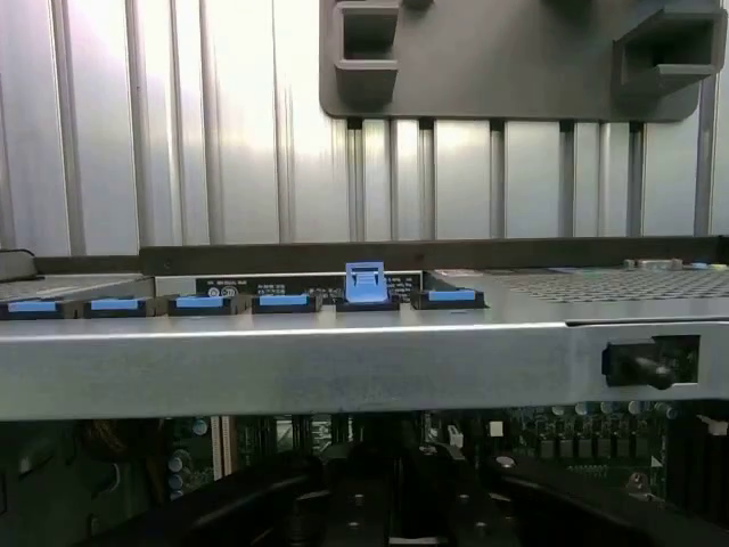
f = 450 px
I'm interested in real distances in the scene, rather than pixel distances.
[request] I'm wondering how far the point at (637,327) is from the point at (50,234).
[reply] 27.9 cm
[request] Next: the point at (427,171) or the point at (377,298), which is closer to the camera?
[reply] the point at (377,298)
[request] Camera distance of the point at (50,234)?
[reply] 24.6 cm
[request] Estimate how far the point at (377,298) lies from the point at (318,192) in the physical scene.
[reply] 15.2 cm
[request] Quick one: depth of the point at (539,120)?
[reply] 24.9 cm
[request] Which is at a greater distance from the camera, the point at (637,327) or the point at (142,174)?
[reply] the point at (142,174)
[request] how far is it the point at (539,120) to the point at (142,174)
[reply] 22.3 cm
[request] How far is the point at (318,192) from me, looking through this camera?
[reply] 25.1 cm
